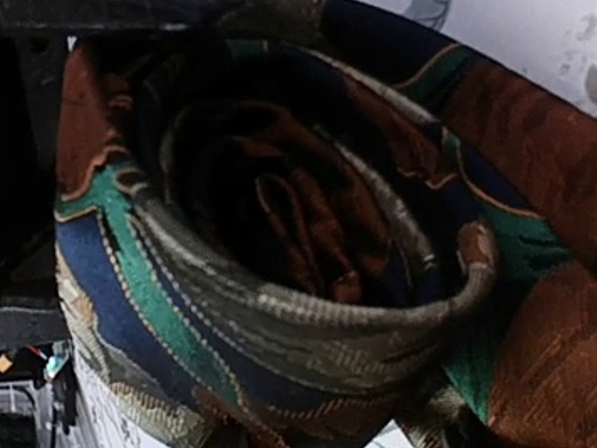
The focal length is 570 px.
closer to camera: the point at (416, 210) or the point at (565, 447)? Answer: the point at (565, 447)
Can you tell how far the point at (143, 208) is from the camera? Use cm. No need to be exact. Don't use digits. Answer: seven centimetres
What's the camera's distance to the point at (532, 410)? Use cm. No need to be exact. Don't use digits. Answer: eight centimetres
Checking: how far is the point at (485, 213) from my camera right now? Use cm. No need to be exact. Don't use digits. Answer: eight centimetres
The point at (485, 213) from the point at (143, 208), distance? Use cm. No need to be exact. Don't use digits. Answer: five centimetres
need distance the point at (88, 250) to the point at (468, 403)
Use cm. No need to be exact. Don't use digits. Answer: six centimetres
